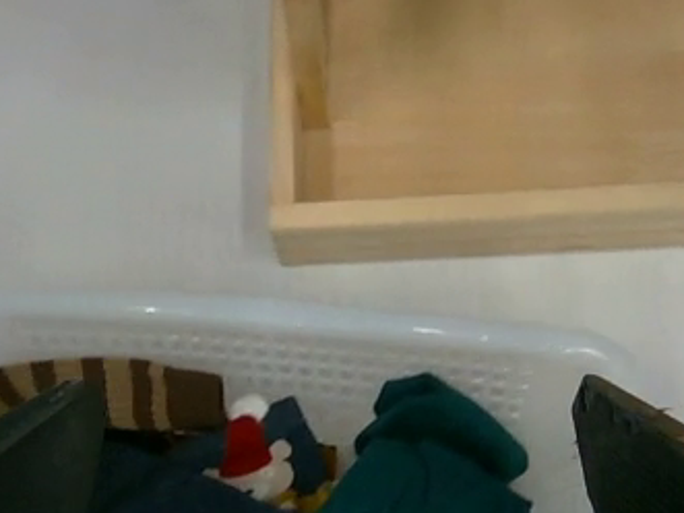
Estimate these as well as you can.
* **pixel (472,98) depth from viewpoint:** 53cm
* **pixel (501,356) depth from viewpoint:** 36cm
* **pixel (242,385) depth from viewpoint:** 40cm
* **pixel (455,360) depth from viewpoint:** 37cm
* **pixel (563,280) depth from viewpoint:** 48cm
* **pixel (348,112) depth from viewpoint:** 53cm
